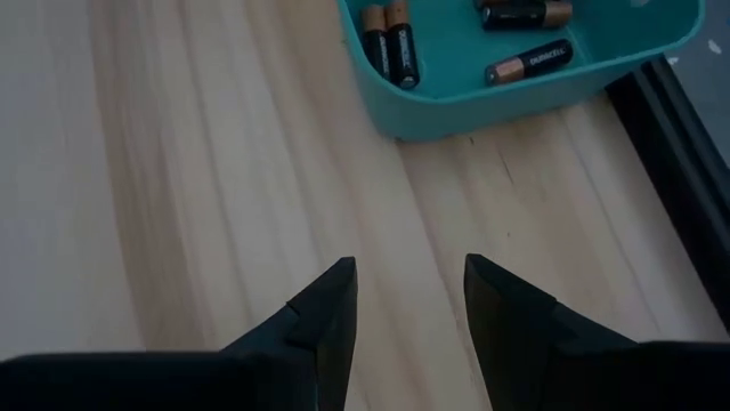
Between the spot at pixel <356, 357> and the spot at pixel <451, 146>, the one that comes first in depth is the spot at pixel <356, 357>.
Measured from the camera, the farther of the spot at pixel <527, 392> and the spot at pixel <621, 193> is the spot at pixel <621, 193>.
Relative to the camera, the spot at pixel <266, 373> sits at a depth of 0.041 m.
